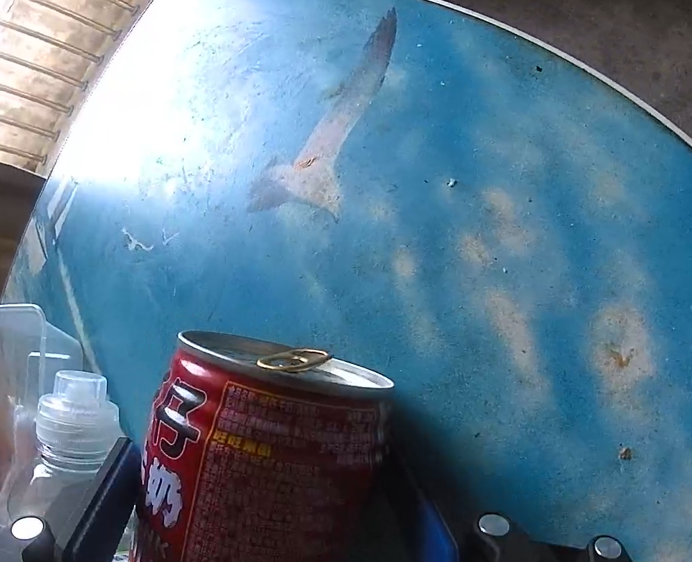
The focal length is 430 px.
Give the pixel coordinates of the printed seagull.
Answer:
[331,141]

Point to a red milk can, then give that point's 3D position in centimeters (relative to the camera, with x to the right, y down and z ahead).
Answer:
(254,502), at (-1.7, 4.3, 7.4)

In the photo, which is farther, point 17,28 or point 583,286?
point 17,28

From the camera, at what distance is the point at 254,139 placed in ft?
0.637

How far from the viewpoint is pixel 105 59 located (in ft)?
5.272

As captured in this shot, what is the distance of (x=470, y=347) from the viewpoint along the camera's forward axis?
0.128 meters

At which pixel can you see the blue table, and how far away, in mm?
[504, 210], 130 mm

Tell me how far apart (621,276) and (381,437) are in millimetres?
85

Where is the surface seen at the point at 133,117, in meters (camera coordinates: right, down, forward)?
(-0.145, -0.123, 0.266)

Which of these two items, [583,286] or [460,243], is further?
[460,243]

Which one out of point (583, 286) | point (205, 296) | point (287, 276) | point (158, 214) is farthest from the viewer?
point (158, 214)

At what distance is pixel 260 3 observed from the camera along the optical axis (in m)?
0.217

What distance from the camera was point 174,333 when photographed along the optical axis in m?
0.197

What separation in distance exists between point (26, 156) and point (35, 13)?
2.588 ft

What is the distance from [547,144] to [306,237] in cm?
9.7

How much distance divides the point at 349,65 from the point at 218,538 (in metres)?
0.181

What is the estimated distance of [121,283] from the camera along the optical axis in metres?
0.231

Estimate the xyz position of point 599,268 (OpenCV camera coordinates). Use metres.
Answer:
(0.076, -0.006, 0.112)

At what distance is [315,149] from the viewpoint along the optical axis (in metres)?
0.174

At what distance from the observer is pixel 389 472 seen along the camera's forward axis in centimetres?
10.1
